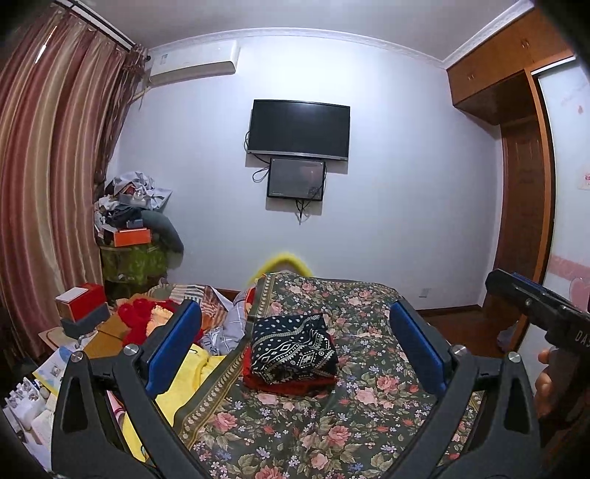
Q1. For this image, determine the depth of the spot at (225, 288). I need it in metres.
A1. Around 1.76 m

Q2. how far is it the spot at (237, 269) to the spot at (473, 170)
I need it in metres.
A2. Around 2.34 m

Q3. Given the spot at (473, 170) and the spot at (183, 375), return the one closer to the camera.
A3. The spot at (183, 375)

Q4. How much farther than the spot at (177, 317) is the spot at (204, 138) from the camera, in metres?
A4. Around 1.48 m

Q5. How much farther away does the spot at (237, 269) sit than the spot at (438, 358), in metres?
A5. Around 1.68 m

